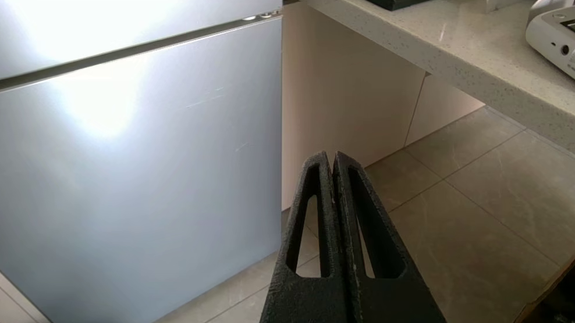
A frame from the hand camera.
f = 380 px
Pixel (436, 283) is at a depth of 1150 millimetres.
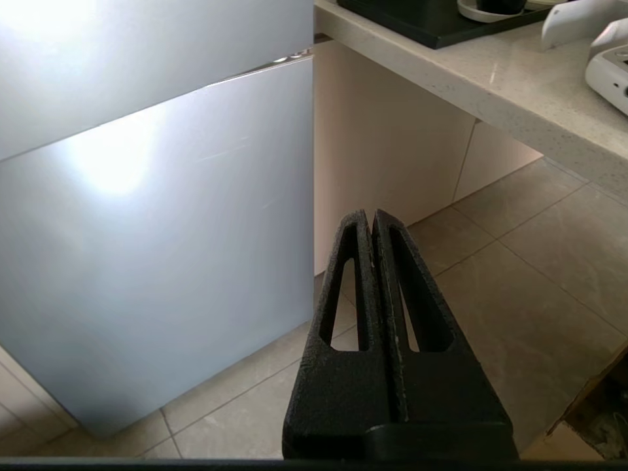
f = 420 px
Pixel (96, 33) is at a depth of 516 millimetres.
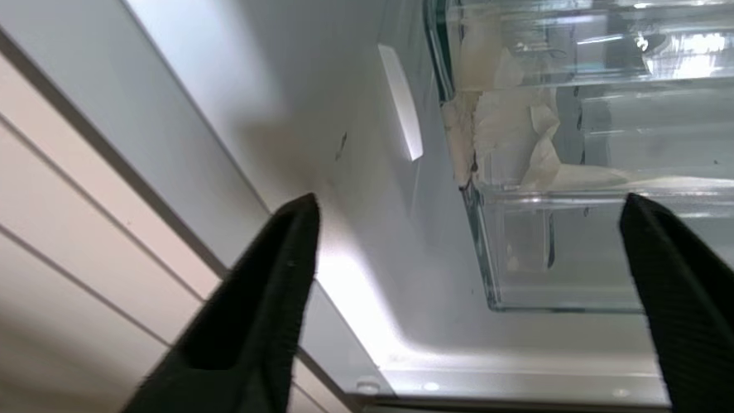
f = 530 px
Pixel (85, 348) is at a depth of 335 millimetres.
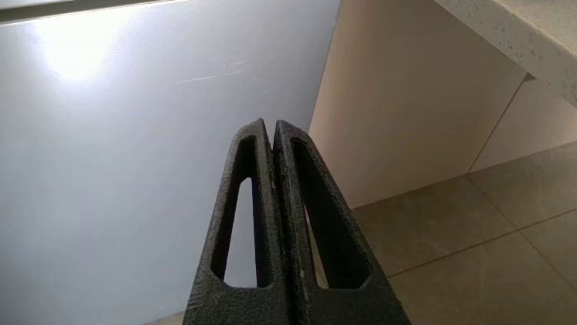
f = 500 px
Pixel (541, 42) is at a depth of 502 millimetres.
